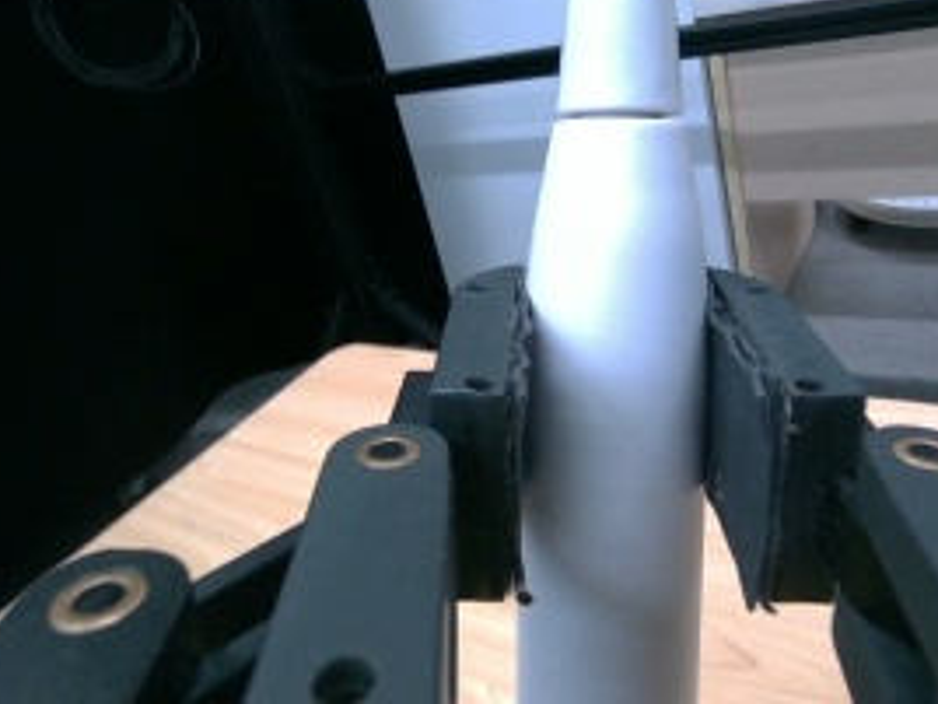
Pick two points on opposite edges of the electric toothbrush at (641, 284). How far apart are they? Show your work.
Real span ≈ 2.3 cm
Endpoints: (526, 282), (705, 286)
Span in the image = √((705 - 526)² + (286 - 282)²) = 179 px
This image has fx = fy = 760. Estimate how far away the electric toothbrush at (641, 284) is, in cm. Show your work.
Depth = focal length · real span / span in the image = 760 · 2.3 / 179 = 9.8 cm
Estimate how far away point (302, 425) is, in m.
0.55
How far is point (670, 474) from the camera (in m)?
0.10
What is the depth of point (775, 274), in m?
1.63
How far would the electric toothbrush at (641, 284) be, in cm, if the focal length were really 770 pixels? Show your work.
Depth = focal length · real span / span in the image = 770 · 2.3 / 179 = 9.9 cm
